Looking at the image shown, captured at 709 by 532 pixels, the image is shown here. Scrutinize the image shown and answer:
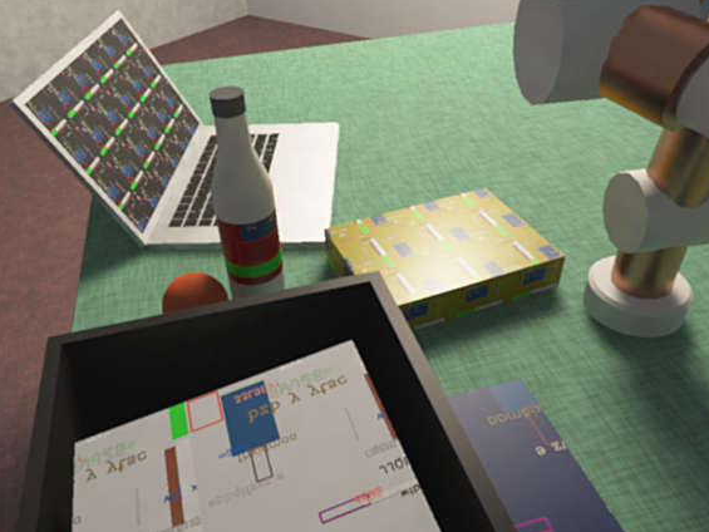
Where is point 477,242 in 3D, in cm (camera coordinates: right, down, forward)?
(13.3, -2.5, 65.6)

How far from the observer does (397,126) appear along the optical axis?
995 mm

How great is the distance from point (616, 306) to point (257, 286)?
0.35 meters

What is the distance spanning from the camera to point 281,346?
50.1cm

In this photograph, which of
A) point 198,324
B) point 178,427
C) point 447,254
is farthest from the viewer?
point 447,254

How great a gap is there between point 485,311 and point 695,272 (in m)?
0.25

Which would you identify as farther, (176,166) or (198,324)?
(176,166)

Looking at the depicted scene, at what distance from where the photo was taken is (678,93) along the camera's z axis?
32.6 cm

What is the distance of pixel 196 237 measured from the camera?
0.73 m

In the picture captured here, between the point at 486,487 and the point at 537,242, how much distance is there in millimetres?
371

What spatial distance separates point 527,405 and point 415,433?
0.08 metres

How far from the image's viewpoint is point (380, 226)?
0.69 metres

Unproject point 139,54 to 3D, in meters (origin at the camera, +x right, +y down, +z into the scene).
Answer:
(-0.318, -0.313, 0.888)

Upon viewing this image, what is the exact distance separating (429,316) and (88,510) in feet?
1.20

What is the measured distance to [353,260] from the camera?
2.092 ft

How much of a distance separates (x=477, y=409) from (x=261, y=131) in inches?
26.34

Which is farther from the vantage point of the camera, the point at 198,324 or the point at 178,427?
the point at 198,324

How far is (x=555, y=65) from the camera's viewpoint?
1.146 feet

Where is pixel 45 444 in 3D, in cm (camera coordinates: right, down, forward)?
(-19.1, 11.1, 36.6)

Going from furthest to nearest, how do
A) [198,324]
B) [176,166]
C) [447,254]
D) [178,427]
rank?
[176,166] → [447,254] → [198,324] → [178,427]

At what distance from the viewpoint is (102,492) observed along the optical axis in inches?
13.24

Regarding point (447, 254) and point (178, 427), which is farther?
point (447, 254)

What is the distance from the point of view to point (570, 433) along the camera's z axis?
1.665 feet
